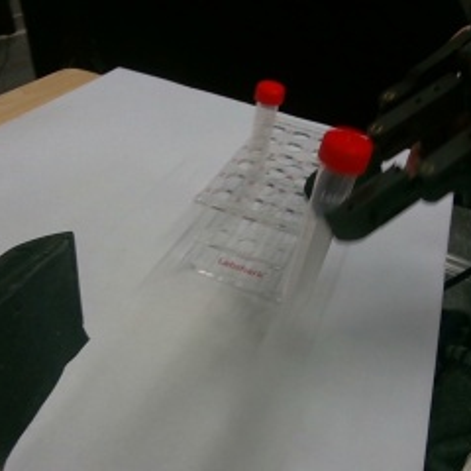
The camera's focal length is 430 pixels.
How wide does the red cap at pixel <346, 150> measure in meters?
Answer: 0.020 metres.
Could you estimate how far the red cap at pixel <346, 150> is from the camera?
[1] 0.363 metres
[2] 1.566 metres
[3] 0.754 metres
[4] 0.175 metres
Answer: 4
